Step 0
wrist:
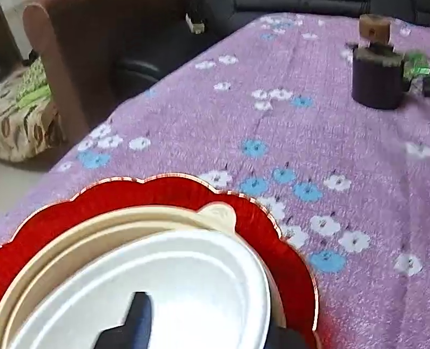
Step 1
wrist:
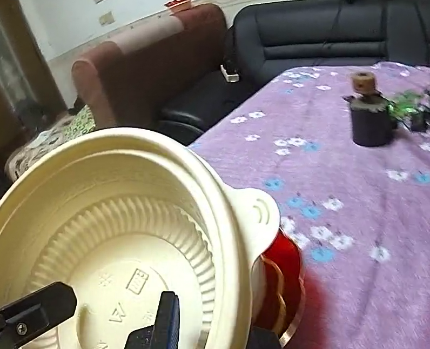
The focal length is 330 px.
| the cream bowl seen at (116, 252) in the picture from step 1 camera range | 16 centimeters. |
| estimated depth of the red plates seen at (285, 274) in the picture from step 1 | 23 centimeters. |
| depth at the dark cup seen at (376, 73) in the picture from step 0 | 30 centimeters. |
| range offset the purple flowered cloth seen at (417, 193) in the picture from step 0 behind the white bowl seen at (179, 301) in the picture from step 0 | 8 centimeters. |
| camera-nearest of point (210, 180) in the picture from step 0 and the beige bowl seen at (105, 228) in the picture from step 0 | The beige bowl seen at (105, 228) in the picture from step 0. |
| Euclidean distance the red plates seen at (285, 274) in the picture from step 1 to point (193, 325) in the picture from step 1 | 12 centimeters. |
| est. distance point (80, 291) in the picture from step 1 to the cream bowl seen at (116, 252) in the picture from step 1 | 3 centimeters. |
